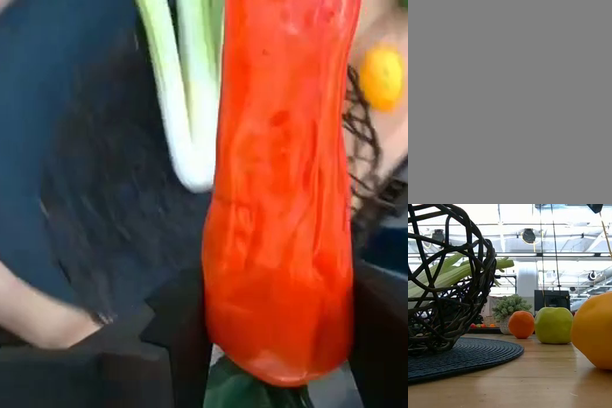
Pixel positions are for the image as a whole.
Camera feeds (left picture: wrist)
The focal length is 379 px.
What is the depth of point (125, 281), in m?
0.405
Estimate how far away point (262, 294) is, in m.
0.080
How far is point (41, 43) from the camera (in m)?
0.323
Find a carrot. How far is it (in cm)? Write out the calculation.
Position in the image: (281, 186)
Endpoints: (214, 184), (350, 188)
Size in the image = √((350 − 214)² + (188 − 184)²) = 136 px
Physical size ≈ 3.0 cm
Depth = focal length × physical size / size in the image = 379 × 3.0 / 136 = 8.4 cm
